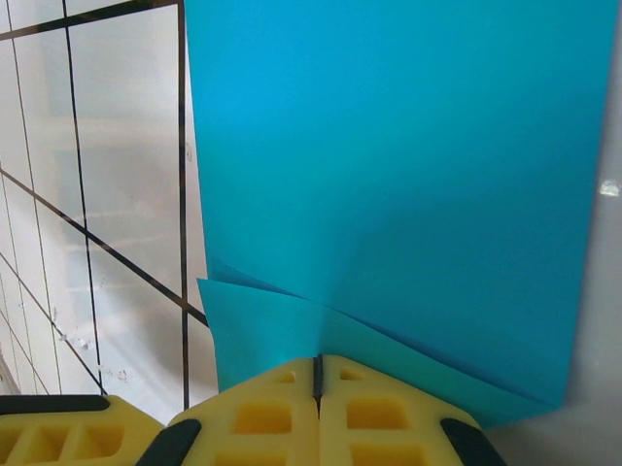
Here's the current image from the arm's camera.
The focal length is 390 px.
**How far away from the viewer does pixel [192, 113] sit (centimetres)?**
11.6 centimetres from the camera.

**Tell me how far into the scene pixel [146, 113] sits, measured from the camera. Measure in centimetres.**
About 13.6 centimetres from the camera.

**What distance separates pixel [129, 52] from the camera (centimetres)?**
Looks like 13.6 centimetres.

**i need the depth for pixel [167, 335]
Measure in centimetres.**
15.5 centimetres, roughly.

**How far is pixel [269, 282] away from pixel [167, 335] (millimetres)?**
Looks like 75 millimetres.

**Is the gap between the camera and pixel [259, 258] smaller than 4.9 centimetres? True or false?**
false

